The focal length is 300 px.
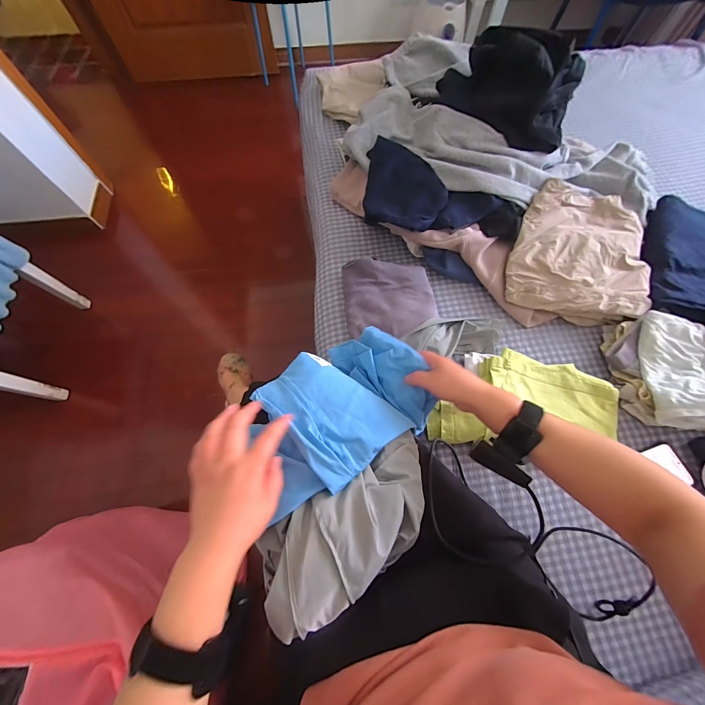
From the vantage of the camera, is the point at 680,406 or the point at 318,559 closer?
the point at 318,559

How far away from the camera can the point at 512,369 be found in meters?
0.563

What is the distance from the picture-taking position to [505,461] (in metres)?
0.373

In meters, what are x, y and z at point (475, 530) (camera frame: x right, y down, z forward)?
(0.153, 0.221, 0.373)

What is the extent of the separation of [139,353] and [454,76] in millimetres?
2000

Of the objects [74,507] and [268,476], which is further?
[74,507]

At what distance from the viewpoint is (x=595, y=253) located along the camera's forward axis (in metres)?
0.615

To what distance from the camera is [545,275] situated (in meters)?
0.614

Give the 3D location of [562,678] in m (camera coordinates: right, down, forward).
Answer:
(0.133, 0.206, 0.190)

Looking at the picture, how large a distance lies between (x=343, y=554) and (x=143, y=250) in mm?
1881

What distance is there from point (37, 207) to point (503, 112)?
1.616 meters

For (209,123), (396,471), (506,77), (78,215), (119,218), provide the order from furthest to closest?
(209,123) > (119,218) > (78,215) > (506,77) > (396,471)

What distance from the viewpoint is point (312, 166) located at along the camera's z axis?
2.863 ft

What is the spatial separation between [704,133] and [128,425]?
2872 mm

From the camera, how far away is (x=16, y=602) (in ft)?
1.783

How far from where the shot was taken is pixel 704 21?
1252 mm

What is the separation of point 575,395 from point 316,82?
1.078 meters

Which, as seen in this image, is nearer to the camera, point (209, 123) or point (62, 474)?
point (62, 474)

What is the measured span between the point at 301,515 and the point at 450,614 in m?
0.199

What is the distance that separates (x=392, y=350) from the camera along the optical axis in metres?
0.466

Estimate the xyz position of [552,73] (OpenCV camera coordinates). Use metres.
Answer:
(0.385, -0.535, 0.578)

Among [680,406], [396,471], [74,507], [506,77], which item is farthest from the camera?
[74,507]

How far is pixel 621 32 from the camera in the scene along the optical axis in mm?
1496
